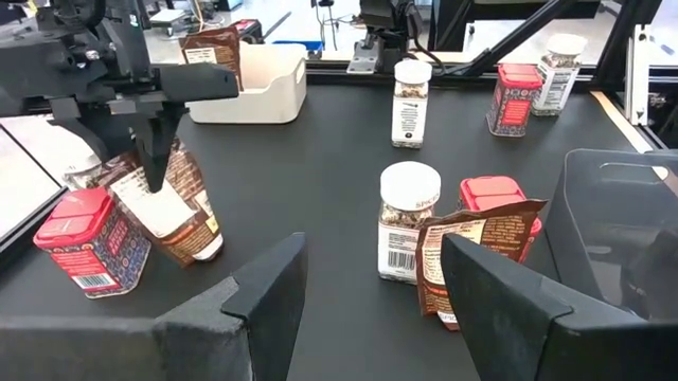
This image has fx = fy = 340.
If the goal is to get the brown packet at (173, 215) nearer the photo's vertical midline, should I tap its left or right side?
(1) right (2) left
(2)
Scanning the image left to right, which of the white-lidded jar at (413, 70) or the brown packet at (173, 215) would the arm reach last?
(1) the white-lidded jar (2) the brown packet
(1)
If y increases upward from the bottom of the image, is the y of the brown packet at (173, 215) minus the y of the white-lidded jar negative or positive?
(1) positive (2) negative
(2)
Suppose a hand presses on the camera-view left side of the white-lidded jar and shoves it sideways; will the white-lidded jar go toward the gripper or away from the gripper?
(1) toward the gripper (2) away from the gripper
(2)
